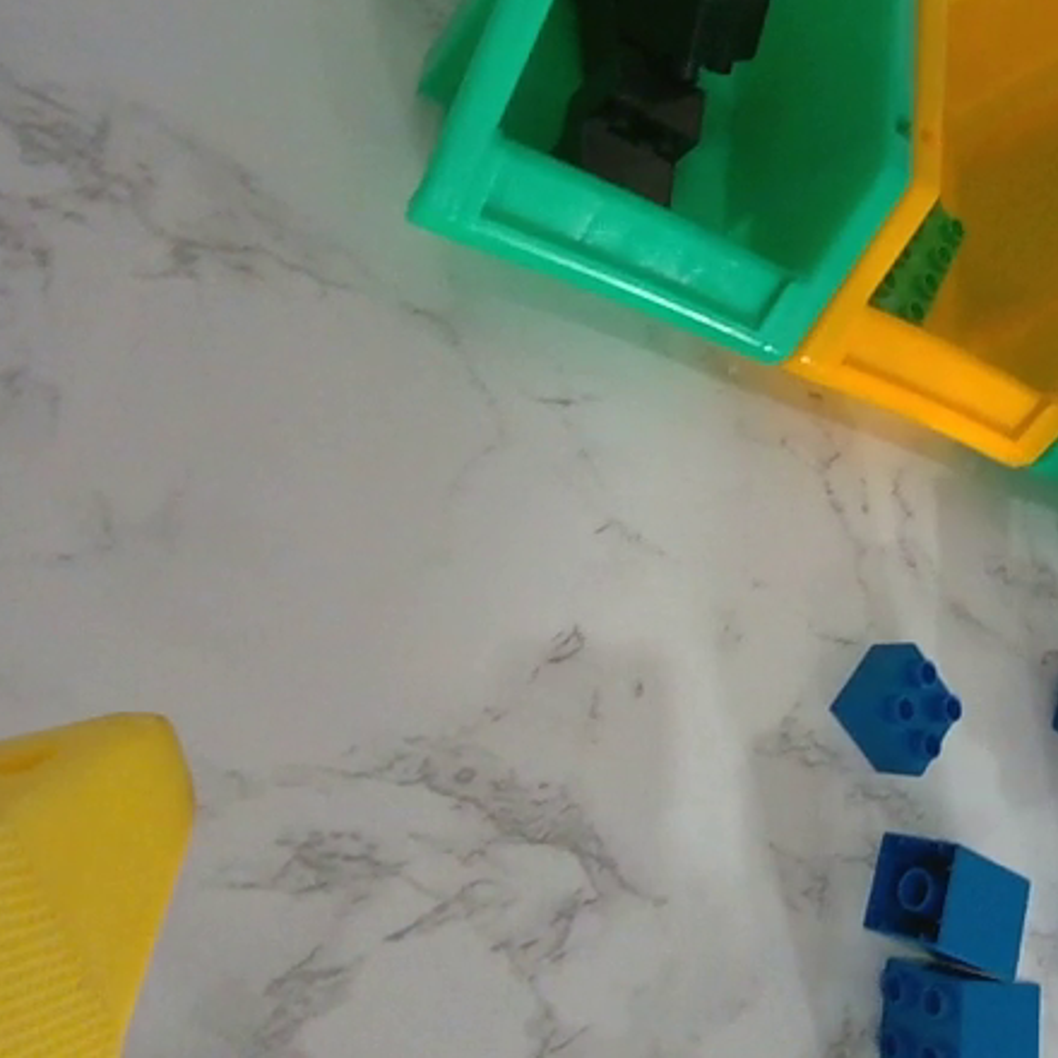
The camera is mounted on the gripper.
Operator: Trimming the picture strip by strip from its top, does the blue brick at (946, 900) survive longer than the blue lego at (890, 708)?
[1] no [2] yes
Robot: 2
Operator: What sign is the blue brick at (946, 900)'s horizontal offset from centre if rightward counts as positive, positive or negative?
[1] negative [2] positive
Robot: 2
